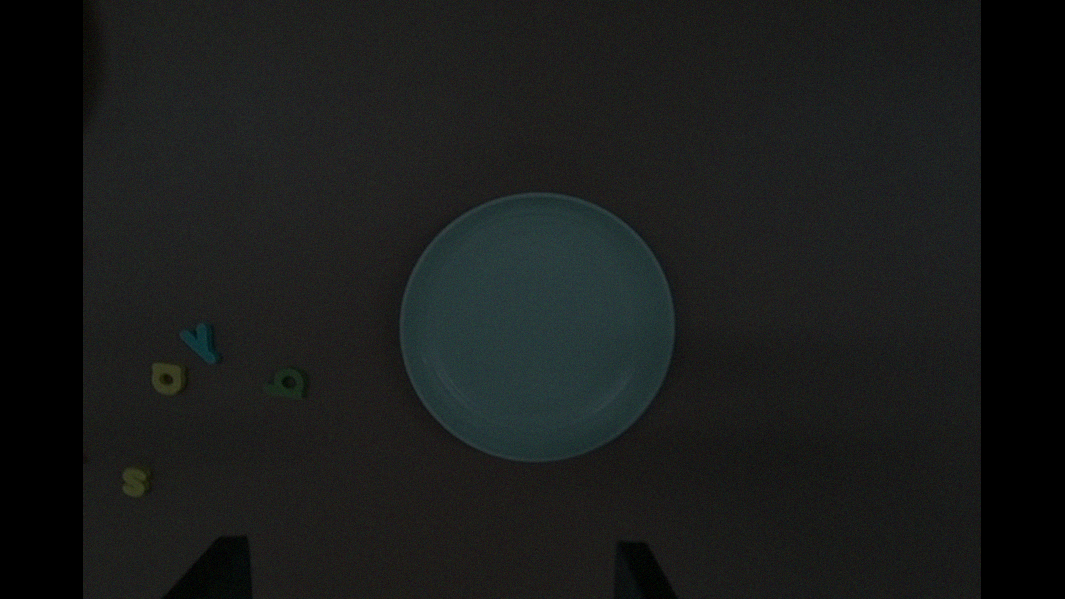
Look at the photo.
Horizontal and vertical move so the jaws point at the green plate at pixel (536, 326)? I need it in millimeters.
right 58 mm; up 25 mm

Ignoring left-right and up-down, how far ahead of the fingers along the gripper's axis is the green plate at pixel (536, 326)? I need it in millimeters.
313 mm

